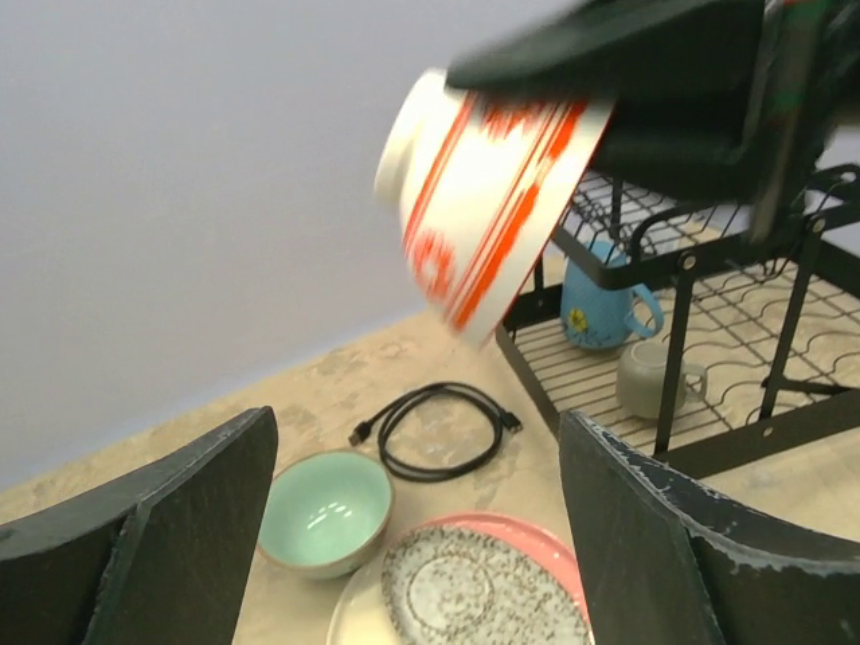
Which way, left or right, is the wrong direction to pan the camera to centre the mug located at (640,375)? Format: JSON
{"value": "left"}
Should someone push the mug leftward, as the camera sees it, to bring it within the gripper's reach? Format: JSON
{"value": "yes"}
